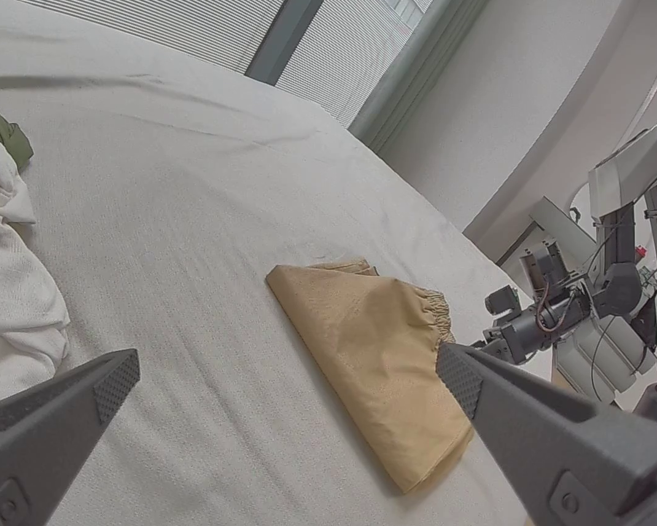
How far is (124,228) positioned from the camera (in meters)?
0.275

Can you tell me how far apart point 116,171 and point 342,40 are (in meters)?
1.480

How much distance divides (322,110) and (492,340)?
1.384 metres

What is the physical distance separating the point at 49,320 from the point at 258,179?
406 mm

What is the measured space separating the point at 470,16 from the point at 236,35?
150.0 centimetres

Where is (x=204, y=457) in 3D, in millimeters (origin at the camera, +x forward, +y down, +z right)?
(199, 138, -79)

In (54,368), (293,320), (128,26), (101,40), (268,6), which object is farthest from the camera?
(268,6)

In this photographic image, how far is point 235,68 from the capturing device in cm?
121.1

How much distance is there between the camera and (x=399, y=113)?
1866mm

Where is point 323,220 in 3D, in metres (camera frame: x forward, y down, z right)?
(0.553, -0.074, -0.009)

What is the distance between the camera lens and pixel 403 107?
184.1 centimetres

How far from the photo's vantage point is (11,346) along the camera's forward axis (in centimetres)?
13.6

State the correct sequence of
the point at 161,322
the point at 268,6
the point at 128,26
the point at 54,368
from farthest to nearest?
the point at 268,6
the point at 128,26
the point at 161,322
the point at 54,368

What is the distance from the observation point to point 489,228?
2480mm

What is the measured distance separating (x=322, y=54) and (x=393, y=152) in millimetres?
930

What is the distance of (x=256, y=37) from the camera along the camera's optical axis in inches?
45.86

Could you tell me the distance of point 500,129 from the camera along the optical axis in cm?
173.2

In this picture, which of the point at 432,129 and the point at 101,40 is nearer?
the point at 101,40

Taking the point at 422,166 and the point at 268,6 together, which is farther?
the point at 422,166

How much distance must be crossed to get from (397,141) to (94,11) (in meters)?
1.894

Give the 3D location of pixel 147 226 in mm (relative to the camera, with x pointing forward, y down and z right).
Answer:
(297, -32, -188)

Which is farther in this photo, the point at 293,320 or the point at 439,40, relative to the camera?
the point at 439,40

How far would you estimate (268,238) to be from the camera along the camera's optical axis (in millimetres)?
419
